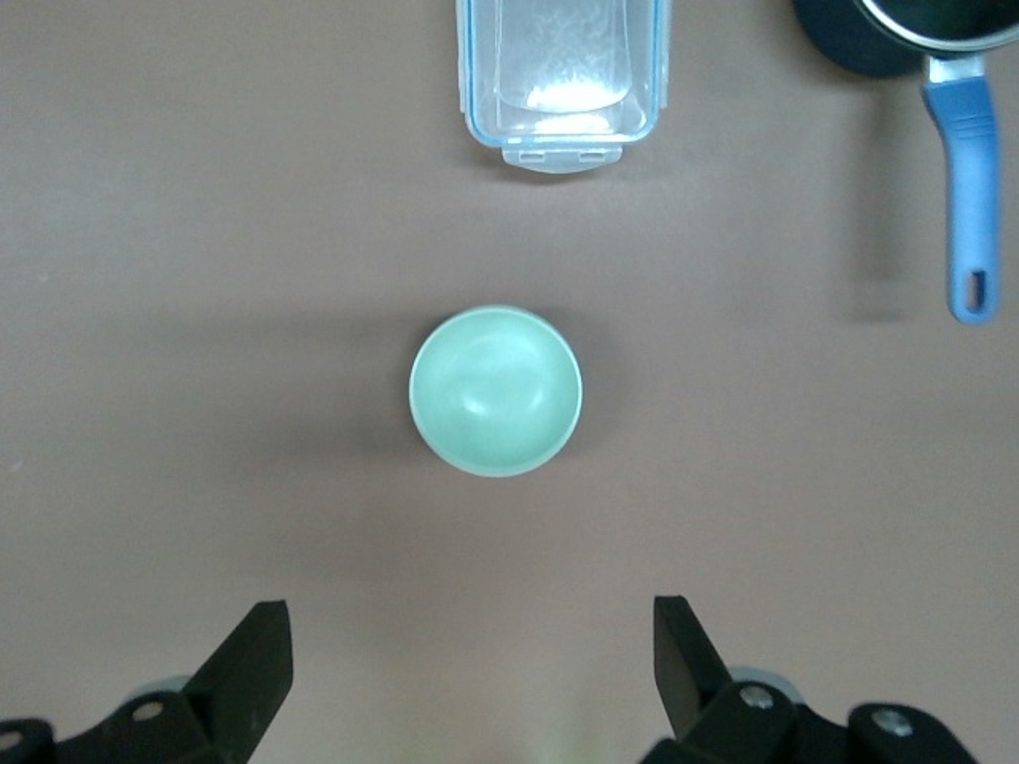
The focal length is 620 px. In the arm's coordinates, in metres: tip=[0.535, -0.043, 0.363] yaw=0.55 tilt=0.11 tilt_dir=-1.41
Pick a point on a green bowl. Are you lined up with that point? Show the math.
Green bowl: at (495, 390)
Where the gripper would land: (514, 363)
Offset right in the picture ≈ -0.015 m
Offset up in the picture ≈ -0.023 m
Picture right, in the arm's axes = (cos(yaw), sin(yaw)) = (cos(0.55), sin(0.55)) = (0.853, 0.523)
Picture up, in the arm's axes = (-sin(yaw), cos(yaw)) = (-0.523, 0.853)
Move = offset right × picture right + offset up × picture up = -0.015 × (0.853, 0.523) + (-0.023) × (-0.523, 0.853) = (-0.001, -0.027) m
Target = tip + move = (0.535, -0.043) + (-0.001, -0.027) = (0.534, -0.070) m
Distance to move = √((-0.001)² + (-0.027)²) = 0.027 m
Lined up (within 0.02 m)? 0.027 ≥ 0.02, so no
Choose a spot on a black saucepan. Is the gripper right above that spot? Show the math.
Black saucepan: at (916, 32)
Where the gripper would land: (514, 363)
Offset right in the picture ≈ 0.261 m
Offset up in the picture ≈ 0.226 m
Picture right, in the arm's axes = (cos(yaw), sin(yaw)) = (cos(0.55), sin(0.55)) = (0.853, 0.523)
Picture up, in the arm's axes = (-sin(yaw), cos(yaw)) = (-0.523, 0.853)
Move = offset right × picture right + offset up × picture up = 0.261 × (0.853, 0.523) + 0.226 × (-0.523, 0.853) = (0.104, 0.329) m
Target = tip + move = (0.535, -0.043) + (0.104, 0.329) = (0.639, 0.286) m
Distance to move = √(0.104² + 0.329²) = 0.345 m
Lined up (within 0.02 m)? 0.345 ≥ 0.02, so no
